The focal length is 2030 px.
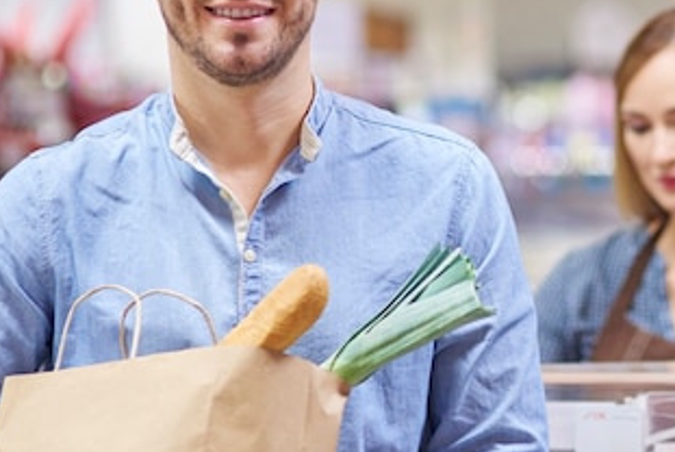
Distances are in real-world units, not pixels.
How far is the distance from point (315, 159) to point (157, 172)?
0.17 meters

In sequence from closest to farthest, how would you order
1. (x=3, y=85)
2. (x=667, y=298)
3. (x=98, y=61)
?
(x=667, y=298) → (x=3, y=85) → (x=98, y=61)

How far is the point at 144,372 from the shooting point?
1.81 m

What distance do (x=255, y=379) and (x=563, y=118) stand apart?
981 centimetres

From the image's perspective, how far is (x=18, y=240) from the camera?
2.10 m

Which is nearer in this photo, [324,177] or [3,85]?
[324,177]

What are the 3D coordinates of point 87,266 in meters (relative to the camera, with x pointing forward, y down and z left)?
(2.09, 0.04, 0.26)

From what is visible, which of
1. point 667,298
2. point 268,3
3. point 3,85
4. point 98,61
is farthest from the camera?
point 98,61

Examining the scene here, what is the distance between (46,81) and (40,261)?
3.95 metres

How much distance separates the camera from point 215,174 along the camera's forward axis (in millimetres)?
2139

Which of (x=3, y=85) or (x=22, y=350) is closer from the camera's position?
(x=22, y=350)

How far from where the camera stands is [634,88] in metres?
3.49

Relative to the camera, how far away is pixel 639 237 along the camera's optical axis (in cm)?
351

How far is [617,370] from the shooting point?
263 cm

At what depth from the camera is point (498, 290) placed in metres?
2.12

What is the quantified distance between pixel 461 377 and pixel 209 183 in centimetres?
33

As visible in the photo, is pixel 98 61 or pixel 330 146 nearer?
pixel 330 146

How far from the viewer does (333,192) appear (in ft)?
7.01

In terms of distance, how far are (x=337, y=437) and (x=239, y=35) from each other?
421 mm

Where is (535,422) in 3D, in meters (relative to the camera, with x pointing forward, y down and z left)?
(2.11, 0.21, -0.21)

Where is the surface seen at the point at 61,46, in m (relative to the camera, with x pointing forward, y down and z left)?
(6.35, -0.56, 0.86)

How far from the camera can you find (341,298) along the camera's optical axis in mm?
2074

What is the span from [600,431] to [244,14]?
823 mm
